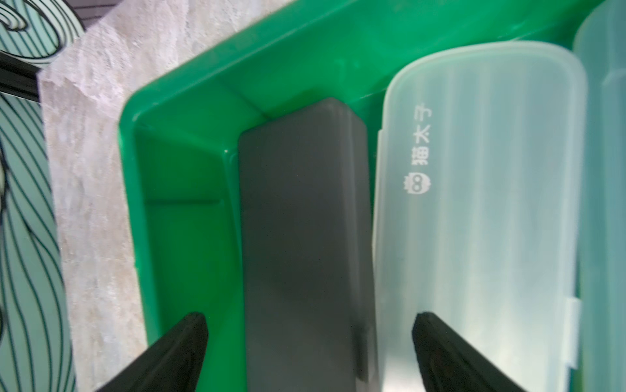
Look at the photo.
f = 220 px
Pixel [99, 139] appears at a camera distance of 218 millimetres.
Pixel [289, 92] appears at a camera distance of 109 millimetres.
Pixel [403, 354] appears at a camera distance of 99 millimetres.
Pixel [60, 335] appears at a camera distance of 235 millimetres.
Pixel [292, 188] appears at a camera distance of 113 millimetres.
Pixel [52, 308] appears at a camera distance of 236 millimetres.
